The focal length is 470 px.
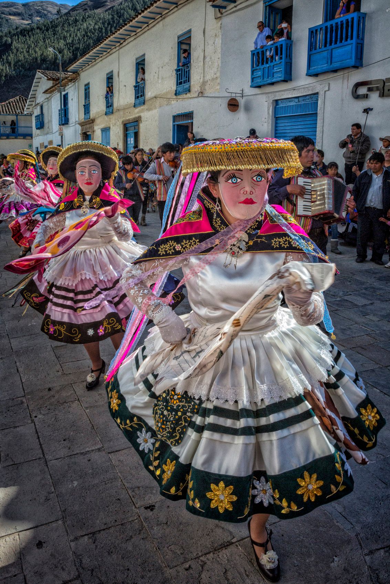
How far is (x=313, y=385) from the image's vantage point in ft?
7.12

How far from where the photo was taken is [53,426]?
3.55 metres

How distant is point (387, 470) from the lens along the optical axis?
3004 millimetres

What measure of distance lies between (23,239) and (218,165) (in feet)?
12.6

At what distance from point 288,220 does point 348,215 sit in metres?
7.77

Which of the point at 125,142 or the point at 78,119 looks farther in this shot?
the point at 78,119

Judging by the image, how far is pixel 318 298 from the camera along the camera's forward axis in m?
2.17

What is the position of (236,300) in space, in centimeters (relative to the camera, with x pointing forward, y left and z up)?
(225, -20, -4)

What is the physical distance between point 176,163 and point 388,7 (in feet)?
19.0

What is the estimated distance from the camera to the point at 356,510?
8.80 feet

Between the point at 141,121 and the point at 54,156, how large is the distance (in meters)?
15.3

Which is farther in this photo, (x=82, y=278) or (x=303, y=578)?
(x=82, y=278)

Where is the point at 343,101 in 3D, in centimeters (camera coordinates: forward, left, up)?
(1175, -372, 477)

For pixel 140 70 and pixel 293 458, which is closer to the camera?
pixel 293 458

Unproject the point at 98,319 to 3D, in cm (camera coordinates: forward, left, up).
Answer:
(414, 85, -24)

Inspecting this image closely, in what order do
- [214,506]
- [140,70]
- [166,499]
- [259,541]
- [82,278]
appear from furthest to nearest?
1. [140,70]
2. [82,278]
3. [166,499]
4. [259,541]
5. [214,506]

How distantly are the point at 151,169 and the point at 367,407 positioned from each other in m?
9.34

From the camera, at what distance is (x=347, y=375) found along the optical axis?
7.88 ft

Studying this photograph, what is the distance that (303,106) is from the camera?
13.2 meters

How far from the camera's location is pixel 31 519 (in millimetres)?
2629

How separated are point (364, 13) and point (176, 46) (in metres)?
9.60

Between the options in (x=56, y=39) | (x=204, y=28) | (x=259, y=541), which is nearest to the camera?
(x=259, y=541)

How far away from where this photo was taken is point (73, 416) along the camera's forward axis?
368 cm
